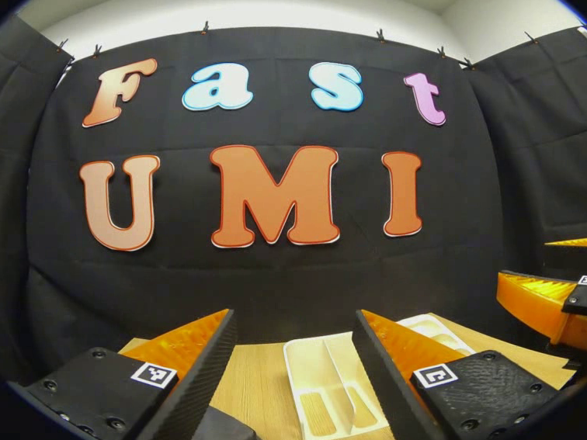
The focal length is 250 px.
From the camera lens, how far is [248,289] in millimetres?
727

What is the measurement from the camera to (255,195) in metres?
0.71

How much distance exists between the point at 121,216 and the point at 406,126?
3.506 feet

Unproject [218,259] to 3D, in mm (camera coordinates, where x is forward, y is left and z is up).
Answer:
(703, 221, -135)

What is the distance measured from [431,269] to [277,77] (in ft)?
3.21

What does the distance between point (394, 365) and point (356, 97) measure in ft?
3.04

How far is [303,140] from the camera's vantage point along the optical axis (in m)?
0.74

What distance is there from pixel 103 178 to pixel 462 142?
1.42m

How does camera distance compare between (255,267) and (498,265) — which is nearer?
(255,267)

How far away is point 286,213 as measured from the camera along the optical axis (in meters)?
0.72

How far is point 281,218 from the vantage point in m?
0.72

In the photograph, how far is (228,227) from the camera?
2.277ft

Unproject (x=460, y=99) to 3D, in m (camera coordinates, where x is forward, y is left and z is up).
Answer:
(0.864, -0.812, 0.645)

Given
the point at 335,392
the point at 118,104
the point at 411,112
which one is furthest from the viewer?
the point at 411,112

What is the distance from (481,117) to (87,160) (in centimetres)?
172.8

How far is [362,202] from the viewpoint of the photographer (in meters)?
0.77

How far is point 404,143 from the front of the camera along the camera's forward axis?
0.80 metres

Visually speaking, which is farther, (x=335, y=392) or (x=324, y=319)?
(x=324, y=319)

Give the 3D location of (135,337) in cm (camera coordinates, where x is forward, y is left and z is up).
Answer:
(67.8, 57.3, -49.8)

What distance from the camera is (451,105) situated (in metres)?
0.86

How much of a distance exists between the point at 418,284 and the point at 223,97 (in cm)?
102.4

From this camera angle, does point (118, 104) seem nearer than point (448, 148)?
Yes

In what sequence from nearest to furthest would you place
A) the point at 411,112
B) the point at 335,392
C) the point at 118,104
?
1. the point at 335,392
2. the point at 118,104
3. the point at 411,112
